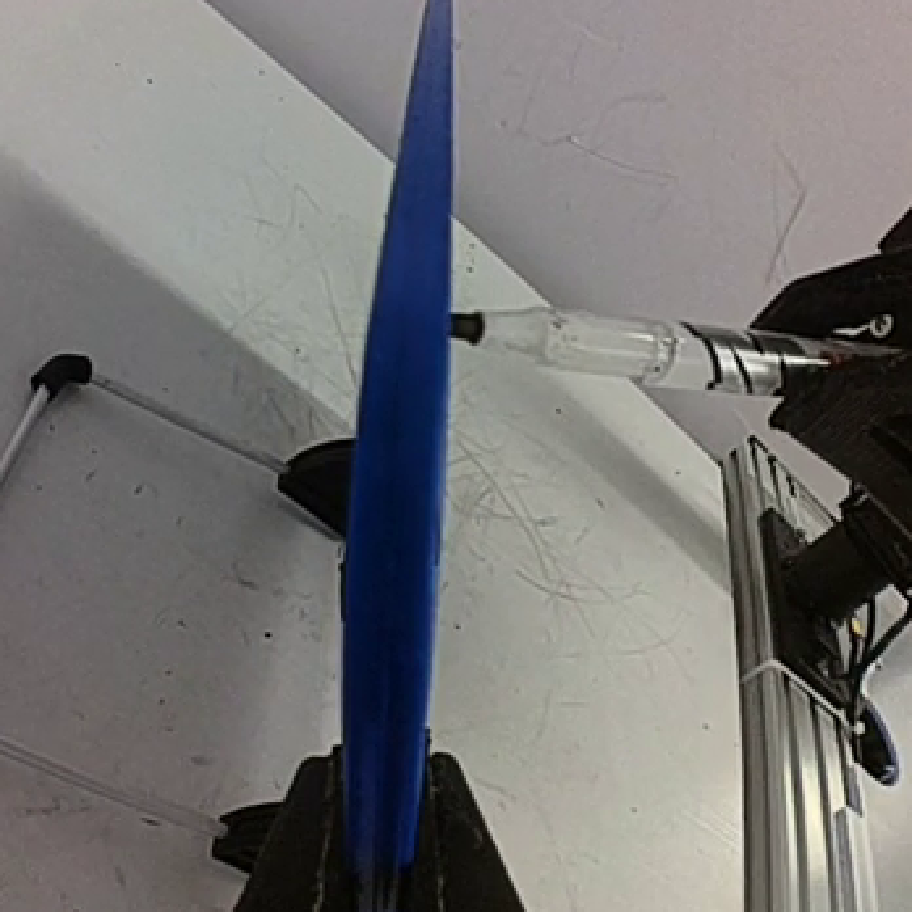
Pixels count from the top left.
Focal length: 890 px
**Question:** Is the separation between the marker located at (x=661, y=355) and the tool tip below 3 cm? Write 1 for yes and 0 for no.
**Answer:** 0

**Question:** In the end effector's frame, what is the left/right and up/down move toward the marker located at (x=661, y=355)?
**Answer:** right by 3.8 cm, up by 3.2 cm

